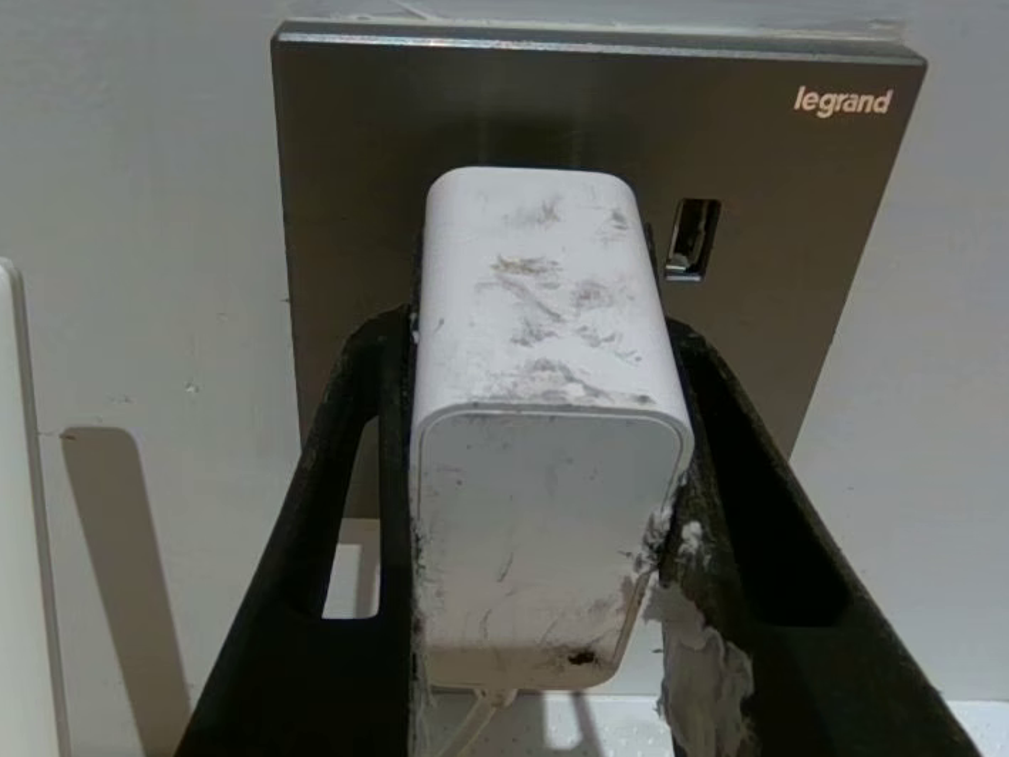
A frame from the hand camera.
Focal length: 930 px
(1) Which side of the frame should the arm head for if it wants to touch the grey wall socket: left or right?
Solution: right
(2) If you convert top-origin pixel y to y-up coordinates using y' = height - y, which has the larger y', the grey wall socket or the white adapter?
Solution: the grey wall socket
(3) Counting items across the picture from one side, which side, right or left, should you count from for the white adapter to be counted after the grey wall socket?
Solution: right
